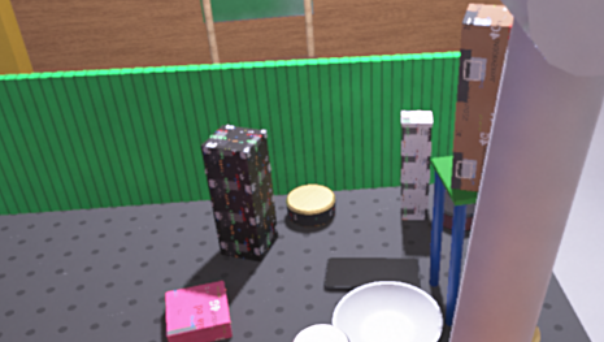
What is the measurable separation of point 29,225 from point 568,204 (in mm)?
984

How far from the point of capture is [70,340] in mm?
865

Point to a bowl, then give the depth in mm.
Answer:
(389, 321), 830 mm

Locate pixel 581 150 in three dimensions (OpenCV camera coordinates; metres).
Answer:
(0.157, -0.012, 0.326)

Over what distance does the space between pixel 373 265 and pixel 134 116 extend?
0.58 m

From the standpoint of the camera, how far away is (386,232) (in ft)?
3.31

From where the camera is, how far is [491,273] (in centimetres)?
37.7

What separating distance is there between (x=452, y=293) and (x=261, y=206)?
1.051 ft

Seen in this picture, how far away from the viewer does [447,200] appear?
101.2 cm

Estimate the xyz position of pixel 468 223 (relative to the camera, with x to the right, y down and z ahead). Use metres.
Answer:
(0.276, 0.086, 0.980)

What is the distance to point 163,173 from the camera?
1.30 m

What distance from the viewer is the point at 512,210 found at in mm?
349

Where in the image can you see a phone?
[370,272]

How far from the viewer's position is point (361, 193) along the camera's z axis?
111.5cm

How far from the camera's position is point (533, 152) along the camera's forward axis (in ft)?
1.07

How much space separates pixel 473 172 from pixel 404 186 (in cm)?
29.9
